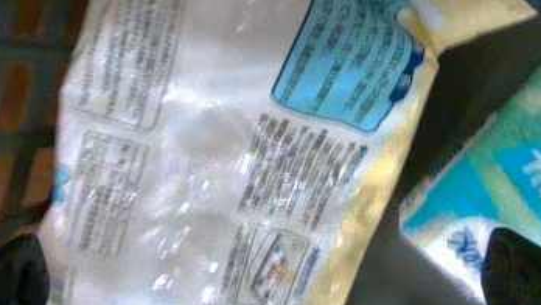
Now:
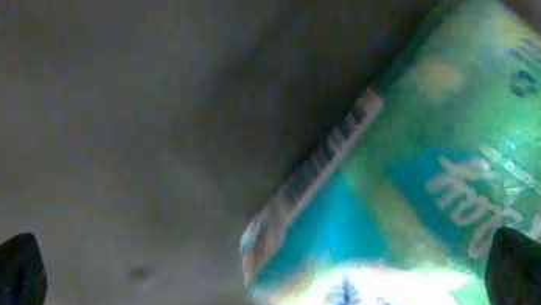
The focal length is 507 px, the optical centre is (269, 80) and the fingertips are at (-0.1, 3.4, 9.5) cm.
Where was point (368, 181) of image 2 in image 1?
[483, 162]
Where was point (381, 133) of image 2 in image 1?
[494, 131]
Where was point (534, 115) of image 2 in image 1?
out of view
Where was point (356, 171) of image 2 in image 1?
[476, 155]
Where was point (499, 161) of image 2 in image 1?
out of view
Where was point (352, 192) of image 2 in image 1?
[472, 169]
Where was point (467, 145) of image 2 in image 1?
out of view
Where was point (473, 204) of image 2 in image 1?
out of view
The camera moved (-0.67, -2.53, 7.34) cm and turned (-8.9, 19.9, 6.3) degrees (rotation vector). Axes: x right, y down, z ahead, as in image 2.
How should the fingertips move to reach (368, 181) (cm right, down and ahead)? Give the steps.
In image 1: (483, 162)
Lens distortion: small
With the camera's turn undone = (483, 162) rotated by (8.9, -19.9, -6.3) degrees = (297, 66)
Disparity in y = 66 − 181 = -115 px
Pixels from centre = 66 − 80 = -14 px
Depth = (focal length × move down − pixels from centre × move ahead) ÷ disparity = (507 × (-2.53) − (-14) × 7.34) ÷ (-115) = (-1282.71 − (-102.76)) ÷ (-115) = -1179.95 ÷ (-115) = 10.3 cm
Right of the camera = (x − centre x) × depth ÷ focal length = (368 − 269) × 10.3 ÷ 507 = 2.0 cm
Down from the camera = (y − centre y) × depth ÷ focal length = (181 − 80) × 10.3 ÷ 507 = 2.1 cm
From the fingertips = (right, down, depth) − fingertips = (2.0, 2.1, 10.3) − (-0.1, 3.4, 9.5) = (2.1, -1.3, 0.8) cm
Between the fingers? maybe
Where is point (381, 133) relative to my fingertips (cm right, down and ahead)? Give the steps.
In image 1: (494, 131)
Lens distortion: small
With the camera's turn undone = (494, 131) rotated by (8.9, -19.9, -6.3) degrees = (304, 37)
Disparity in y = 37 − 133 = -96 px
Pixels from centre = 37 − 80 = -43 px
Depth = (focal length × move down − pixels from centre × move ahead) ÷ disparity = (507 × (-2.53) − (-43) × 7.34) ÷ (-96) = (-1282.71 − (-315.62)) ÷ (-96) = -967.09 ÷ (-96) = 10.1 cm
Right of the camera = (x − centre x) × depth ÷ focal length = (381 − 269) × 10.1 ÷ 507 = 2.2 cm
Down from the camera = (y − centre y) × depth ÷ focal length = (133 − 80) × 10.1 ÷ 507 = 1.1 cm
From the fingertips = (right, down, depth) − fingertips = (2.2, 1.1, 10.1) − (-0.1, 3.4, 9.5) = (2.3, -2.3, 0.6) cm
Between the fingers? no
